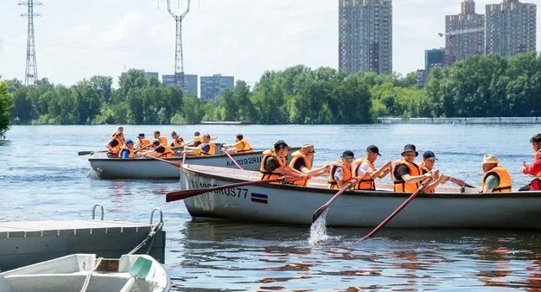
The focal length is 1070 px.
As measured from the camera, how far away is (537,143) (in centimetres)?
1996

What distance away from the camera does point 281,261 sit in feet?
53.3

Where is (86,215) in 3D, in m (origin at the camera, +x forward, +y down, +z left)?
(23.85, 1.55, 4.10)

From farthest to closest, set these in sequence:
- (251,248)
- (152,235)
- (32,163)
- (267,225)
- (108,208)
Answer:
(32,163), (108,208), (267,225), (251,248), (152,235)

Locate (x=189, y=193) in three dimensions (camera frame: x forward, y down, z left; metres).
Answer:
(21.34, 0.96, 1.61)

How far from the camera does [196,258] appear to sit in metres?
16.5

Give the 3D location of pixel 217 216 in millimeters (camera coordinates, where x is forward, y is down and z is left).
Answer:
(22142, 1459, 1101)

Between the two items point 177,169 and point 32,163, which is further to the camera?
point 32,163

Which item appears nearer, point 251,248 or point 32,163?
point 251,248

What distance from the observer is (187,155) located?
34.4 m

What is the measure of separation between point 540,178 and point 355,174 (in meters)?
3.41

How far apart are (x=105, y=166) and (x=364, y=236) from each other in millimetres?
17853

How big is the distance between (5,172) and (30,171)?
5.05ft

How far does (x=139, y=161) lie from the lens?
35093 millimetres

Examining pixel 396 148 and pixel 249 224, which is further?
pixel 396 148

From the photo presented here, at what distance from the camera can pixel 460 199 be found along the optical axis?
19.3 meters

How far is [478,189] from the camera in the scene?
20.7 metres

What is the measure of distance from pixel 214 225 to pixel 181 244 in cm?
300

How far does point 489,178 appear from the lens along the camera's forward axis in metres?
19.5

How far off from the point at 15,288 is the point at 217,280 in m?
4.60

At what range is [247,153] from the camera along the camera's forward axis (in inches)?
1353

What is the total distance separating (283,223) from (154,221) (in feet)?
8.89

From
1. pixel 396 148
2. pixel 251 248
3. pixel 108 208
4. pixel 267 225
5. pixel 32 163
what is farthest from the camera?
pixel 396 148
